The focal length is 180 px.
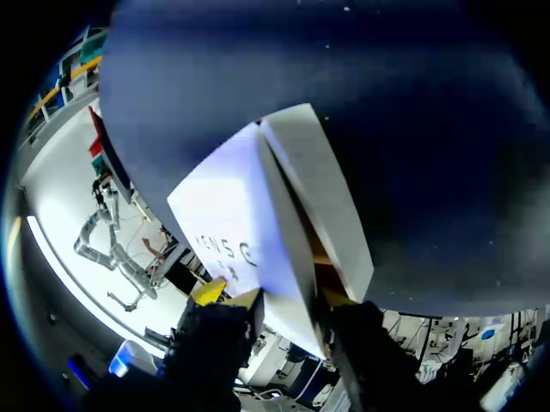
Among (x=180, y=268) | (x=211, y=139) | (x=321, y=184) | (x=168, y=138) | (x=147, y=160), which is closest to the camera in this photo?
(x=321, y=184)

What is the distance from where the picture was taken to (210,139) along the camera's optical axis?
0.441 feet

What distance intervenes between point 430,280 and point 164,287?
349.7 cm

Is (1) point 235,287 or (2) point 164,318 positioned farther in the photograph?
(2) point 164,318

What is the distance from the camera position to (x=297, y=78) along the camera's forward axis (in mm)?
71

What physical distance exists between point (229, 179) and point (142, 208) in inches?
111.45

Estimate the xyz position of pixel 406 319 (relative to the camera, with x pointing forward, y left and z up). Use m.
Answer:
(1.732, -1.589, -1.328)

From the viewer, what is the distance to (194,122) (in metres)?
0.13

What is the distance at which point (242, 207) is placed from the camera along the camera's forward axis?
0.267 feet

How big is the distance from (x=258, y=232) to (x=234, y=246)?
3.5 centimetres

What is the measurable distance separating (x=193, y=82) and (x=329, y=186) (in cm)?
13.2

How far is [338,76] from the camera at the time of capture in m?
0.06

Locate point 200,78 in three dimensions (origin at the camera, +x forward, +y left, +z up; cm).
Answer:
(9.1, 6.5, 10.6)

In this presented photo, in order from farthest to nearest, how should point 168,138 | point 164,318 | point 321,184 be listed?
point 164,318 → point 168,138 → point 321,184

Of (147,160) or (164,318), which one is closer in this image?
(147,160)

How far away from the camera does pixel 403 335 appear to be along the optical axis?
2083mm

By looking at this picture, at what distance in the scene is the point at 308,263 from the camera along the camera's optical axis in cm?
8.3

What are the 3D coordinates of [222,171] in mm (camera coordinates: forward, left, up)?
(83, 32, 24)

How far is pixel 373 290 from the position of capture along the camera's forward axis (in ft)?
0.56

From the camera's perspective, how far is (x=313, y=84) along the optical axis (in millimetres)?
71

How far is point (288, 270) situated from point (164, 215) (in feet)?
1.73

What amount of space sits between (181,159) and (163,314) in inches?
137.70
